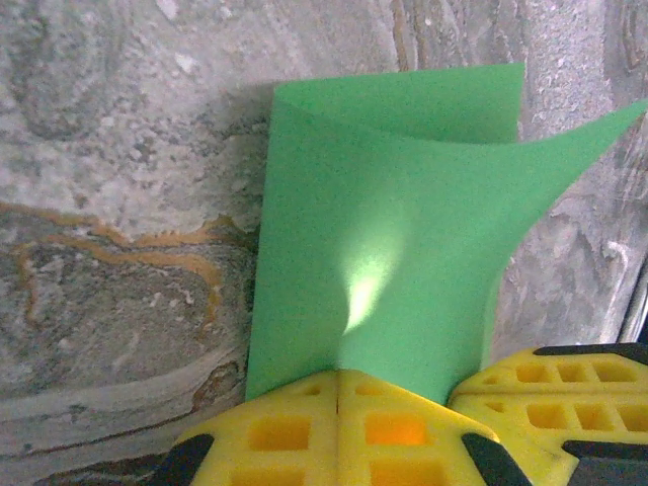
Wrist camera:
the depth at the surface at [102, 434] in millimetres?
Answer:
About 61 millimetres
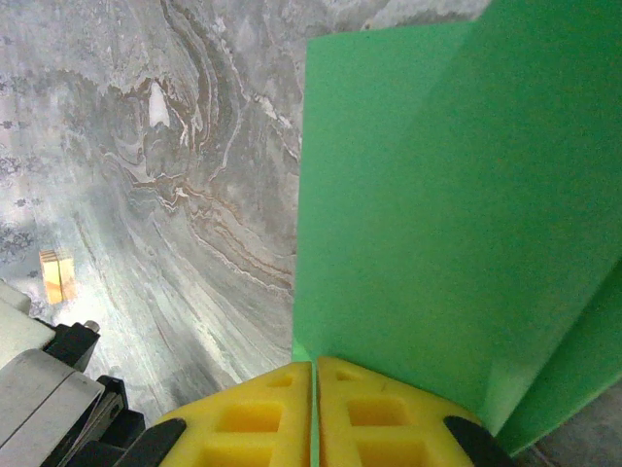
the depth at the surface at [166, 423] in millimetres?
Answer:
About 64 millimetres
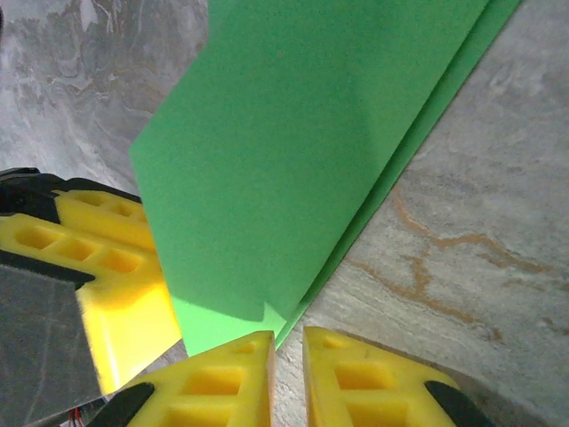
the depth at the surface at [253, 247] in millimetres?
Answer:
About 97 millimetres
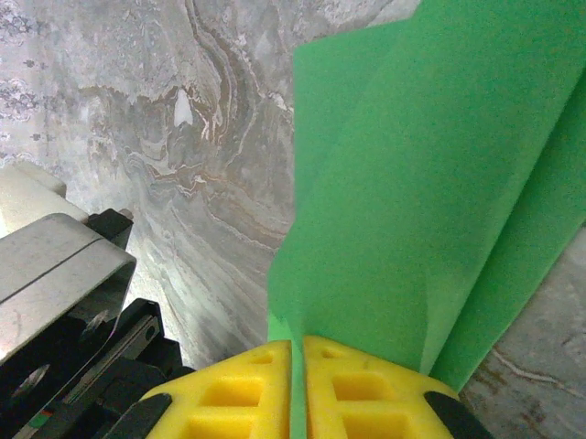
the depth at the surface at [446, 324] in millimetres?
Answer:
About 76 millimetres
